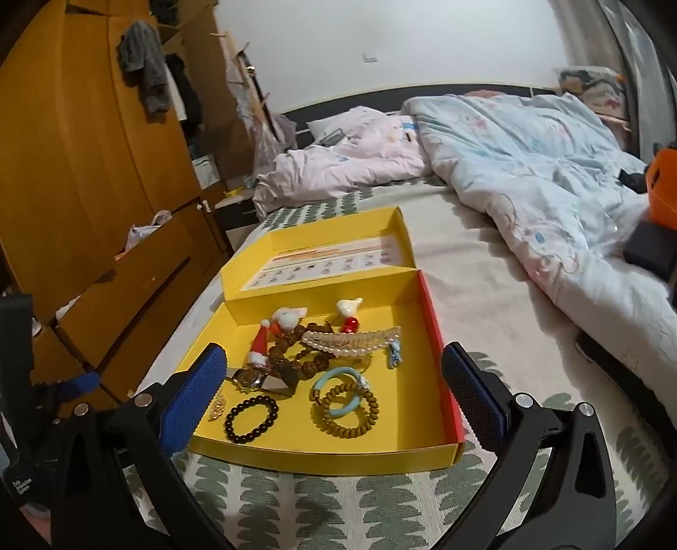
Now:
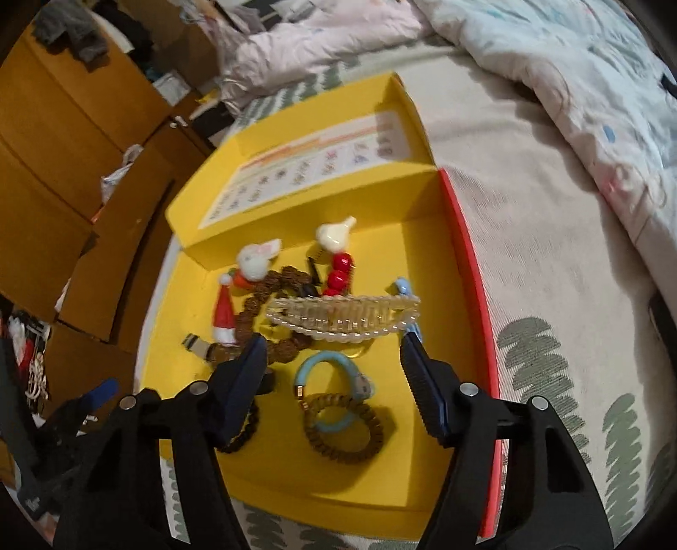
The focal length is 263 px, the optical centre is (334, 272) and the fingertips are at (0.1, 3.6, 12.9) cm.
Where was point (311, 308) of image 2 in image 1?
[333, 338]
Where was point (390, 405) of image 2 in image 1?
[380, 398]
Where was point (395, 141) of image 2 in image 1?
[393, 255]
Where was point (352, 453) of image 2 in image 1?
[352, 426]
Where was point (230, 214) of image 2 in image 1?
[270, 285]
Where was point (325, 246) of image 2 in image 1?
[341, 312]
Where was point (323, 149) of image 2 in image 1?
[342, 255]
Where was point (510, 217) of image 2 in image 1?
[463, 301]
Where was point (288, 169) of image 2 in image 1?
[316, 264]
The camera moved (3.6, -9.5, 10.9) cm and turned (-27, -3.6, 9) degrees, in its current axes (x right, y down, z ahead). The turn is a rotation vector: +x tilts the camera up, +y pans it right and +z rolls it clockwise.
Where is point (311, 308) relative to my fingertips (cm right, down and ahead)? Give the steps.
In image 1: (333, 338)
Lens distortion: small
Corrected for the turn = (333, 338) rotated by (27, 3.6, -9) degrees = (350, 210)
Disparity in y = 210 - 308 = -98 px
Pixels from centre = 210 - 272 = -62 px
Depth = (focal length × move down - pixels from centre × move ahead) / disparity = (263 × (-9.5) - (-62) × 10.9) / (-98) = (-2498.5 - (-675.8)) / (-98) = -1822.7 / (-98) = 18.6 cm
Right of the camera = (x - centre x) × depth / focal length = (311 - 334) × 18.6 / 263 = -1.6 cm
Down from the camera = (y - centre y) × depth / focal length = (308 - 272) × 18.6 / 263 = 2.5 cm
Offset = (right, down, depth) - fingertips = (-1.6, 2.5, 18.6) - (0.1, 3.6, 12.9) = (-1.7, -1.1, 5.7) cm
Between the fingers? no
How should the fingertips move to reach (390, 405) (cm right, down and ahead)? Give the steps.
In image 1: (380, 398)
Lens distortion: noticeable, but triangulation still works here
Corrected for the turn = (380, 398) rotated by (27, 3.6, -9) degrees = (401, 258)
Disparity in y = 258 - 405 = -147 px
Pixels from centre = 258 - 272 = -14 px
Depth = (focal length × move down - pixels from centre × move ahead) / disparity = (263 × (-9.5) - (-14) × 10.9) / (-147) = (-2498.5 - (-152.6)) / (-147) = -2345.9 / (-147) = 16.0 cm
Right of the camera ≈ 3.8 cm
Down from the camera ≈ 9.1 cm
Offset = (right, down, depth) - fingertips = (3.8, 9.1, 16.0) - (0.1, 3.6, 12.9) = (3.7, 5.5, 3.1) cm
Between the fingers? no
